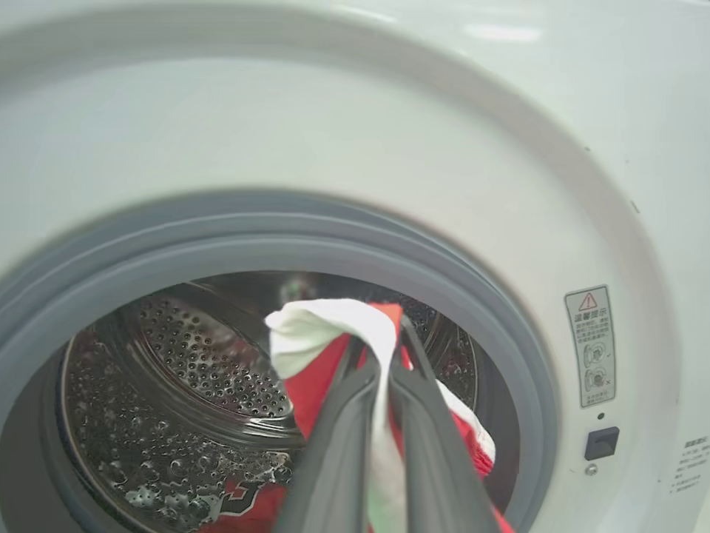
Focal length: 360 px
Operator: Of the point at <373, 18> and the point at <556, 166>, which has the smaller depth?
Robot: the point at <373, 18>
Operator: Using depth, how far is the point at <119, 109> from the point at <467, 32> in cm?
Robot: ~11.7 cm
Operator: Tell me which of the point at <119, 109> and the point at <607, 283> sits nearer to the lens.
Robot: the point at <119, 109>
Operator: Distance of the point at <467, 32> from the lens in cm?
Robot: ~11.9 cm
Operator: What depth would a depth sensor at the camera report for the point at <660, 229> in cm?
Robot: ~14.9 cm
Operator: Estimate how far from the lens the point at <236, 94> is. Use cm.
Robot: ~11.7 cm
